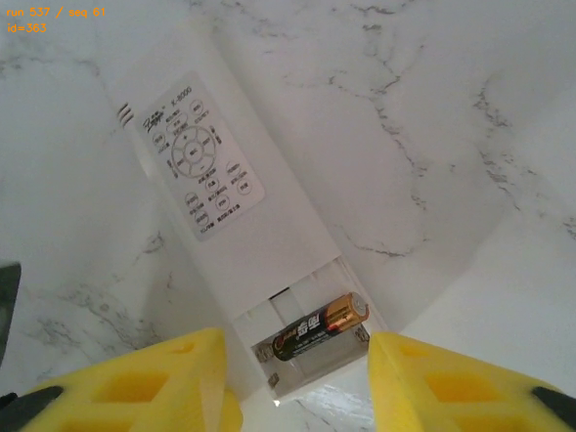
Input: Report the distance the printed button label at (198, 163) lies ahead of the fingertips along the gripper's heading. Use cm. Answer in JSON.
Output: {"value_cm": 7.5}
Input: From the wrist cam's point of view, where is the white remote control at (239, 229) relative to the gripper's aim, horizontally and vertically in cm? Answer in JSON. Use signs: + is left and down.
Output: {"left_cm": 2.3, "down_cm": 0.0}
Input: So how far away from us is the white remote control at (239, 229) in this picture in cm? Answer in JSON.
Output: {"value_cm": 14.7}
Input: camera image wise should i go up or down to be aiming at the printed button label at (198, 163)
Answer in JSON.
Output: {"value": "up"}
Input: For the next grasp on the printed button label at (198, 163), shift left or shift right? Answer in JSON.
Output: {"value": "left"}
